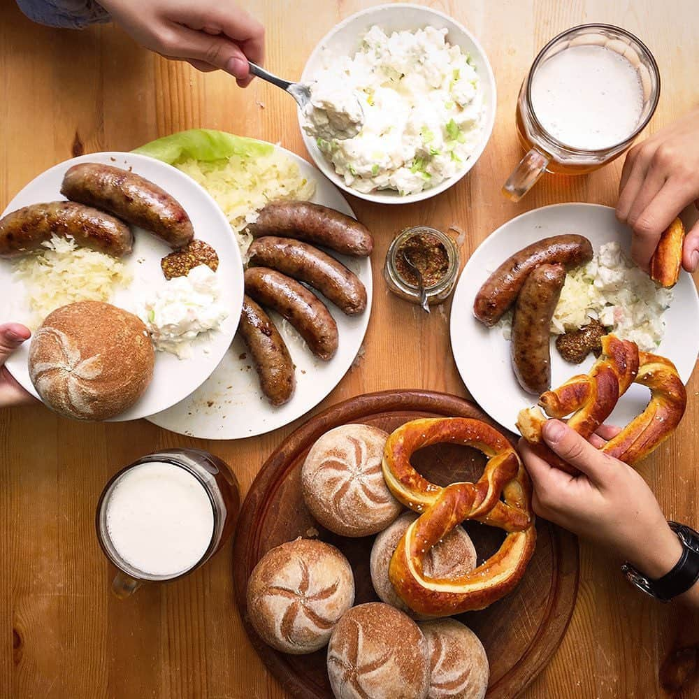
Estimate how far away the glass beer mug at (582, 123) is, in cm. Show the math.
Opposite edges: (637, 38), (508, 196)
Actual span across the view ≈ 19.3 cm
Span in the image = sqrt((637 - 508)^2 + (196 - 38)^2) = 204 px
Focal length ≈ 710 px
Depth = focal length * actual span / span in the image = 710 * 19.3 / 204 = 67.2 cm
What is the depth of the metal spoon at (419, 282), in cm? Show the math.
Opposite edges: (405, 252), (428, 313)
Actual span across the view ≈ 6.4 cm
Span in the image = sqrt((428 - 405)^2 + (313 - 252)^2) = 65 px
Depth = focal length * actual span / span in the image = 710 * 6.4 / 65 = 69.9 cm
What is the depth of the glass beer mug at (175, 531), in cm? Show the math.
Opposite edges: (97, 540), (239, 493)
Actual span across the view ≈ 13.7 cm
Span in the image = sqrt((239 - 97)^2 + (540 - 493)^2) = 150 px
Depth = focal length * actual span / span in the image = 710 * 13.7 / 150 = 64.8 cm
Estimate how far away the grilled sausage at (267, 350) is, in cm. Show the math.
Opposite edges: (245, 296), (287, 403)
Actual span across the view ≈ 11.2 cm
Span in the image = sqrt((287 - 245)^2 + (403 - 296)^2) = 115 px
Depth = focal length * actual span / span in the image = 710 * 11.2 / 115 = 69.1 cm
